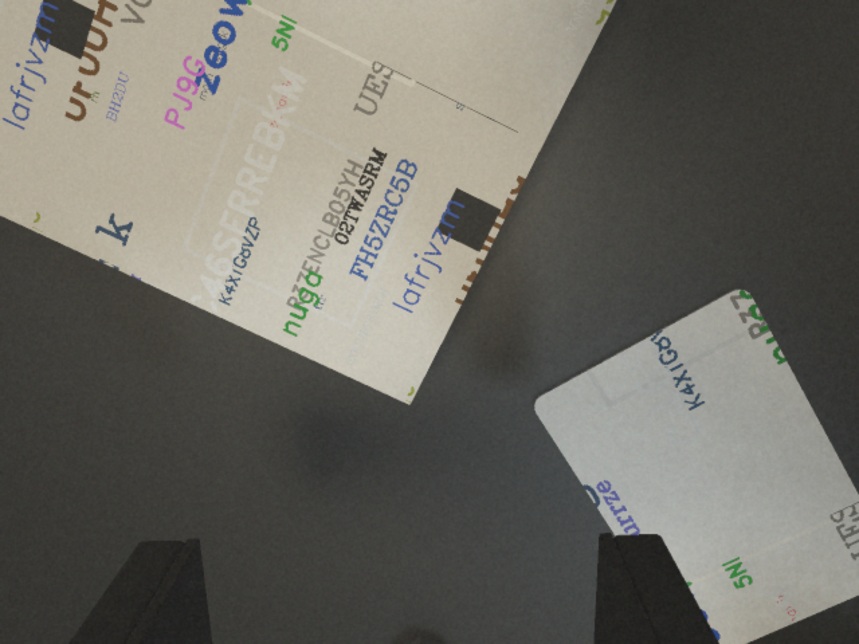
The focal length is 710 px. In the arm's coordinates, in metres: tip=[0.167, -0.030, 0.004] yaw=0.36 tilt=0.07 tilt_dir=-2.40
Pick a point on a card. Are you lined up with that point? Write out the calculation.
Card: pixel (716, 467)
Where the gripper would land: (425, 443)
Offset right in the image ≈ 0.068 m
Offset up in the image ≈ -0.005 m
Image right, in the arm's axes = (cos(yaw), sin(yaw)) = (cos(0.36), sin(0.36)) = (0.936, 0.352)
Image up, in the arm's axes = (-sin(yaw), cos(yaw)) = (-0.352, 0.936)
Move = offset right * image right + offset up * image up = 0.068 * (0.936, 0.352) + (-0.005) * (-0.352, 0.936) = (0.065, 0.019) m
Goal = tip + move = (0.167, -0.030) + (0.065, 0.019) = (0.232, -0.011) m
Distance to move = sqrt(0.065^2 + 0.019^2) = 0.068 m
Lined up (within 0.02 m)? 0.068 >= 0.02, so no
